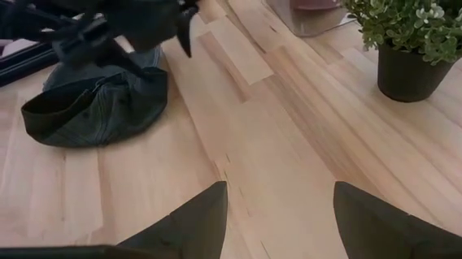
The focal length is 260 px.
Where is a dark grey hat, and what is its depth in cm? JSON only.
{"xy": [96, 105], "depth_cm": 37.7}
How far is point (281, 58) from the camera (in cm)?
40.0
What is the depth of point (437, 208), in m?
0.239
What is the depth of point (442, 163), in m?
0.262
